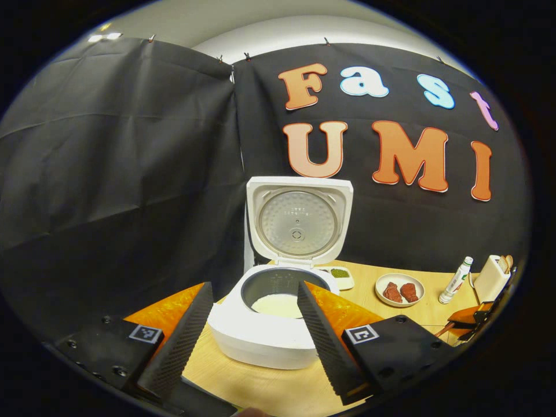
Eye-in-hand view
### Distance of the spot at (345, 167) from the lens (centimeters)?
75.6 centimeters

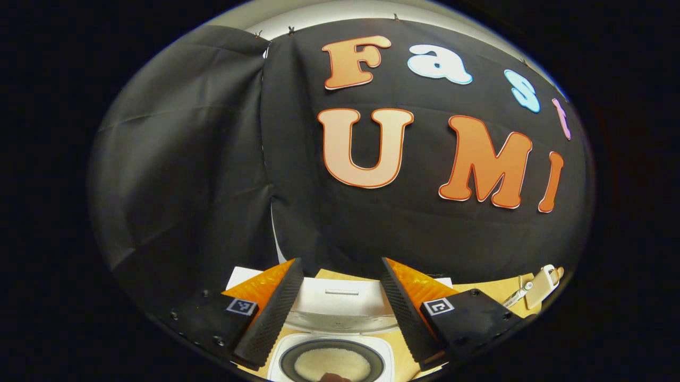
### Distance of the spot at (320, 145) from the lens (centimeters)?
62.6 centimeters

